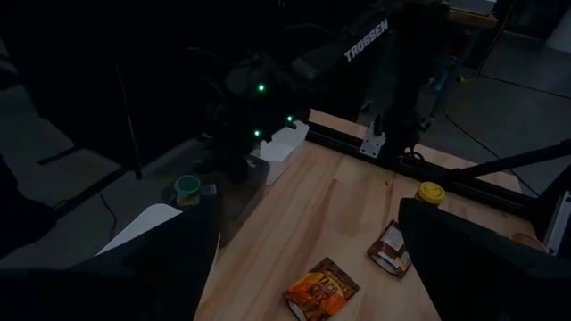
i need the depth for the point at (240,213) about 589 millimeters
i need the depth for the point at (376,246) about 567 millimeters
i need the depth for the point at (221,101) about 436 millimeters
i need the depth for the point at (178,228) about 77 millimeters
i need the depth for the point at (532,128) about 2948 millimeters
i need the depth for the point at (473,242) about 71 millimeters
